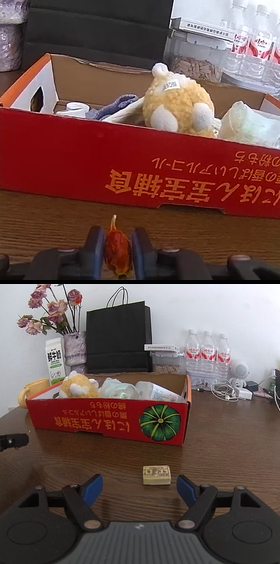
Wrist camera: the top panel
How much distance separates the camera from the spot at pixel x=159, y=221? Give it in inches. ~9.7 in.
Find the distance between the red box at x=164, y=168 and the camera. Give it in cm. ~24.1 cm.
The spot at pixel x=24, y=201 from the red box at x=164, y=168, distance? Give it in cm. ~11.0 cm.
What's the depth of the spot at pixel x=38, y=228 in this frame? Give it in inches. ~8.3 in.
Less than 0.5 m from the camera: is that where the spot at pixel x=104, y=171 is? Yes.
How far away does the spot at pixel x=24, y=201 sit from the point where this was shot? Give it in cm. ~23.4 cm.
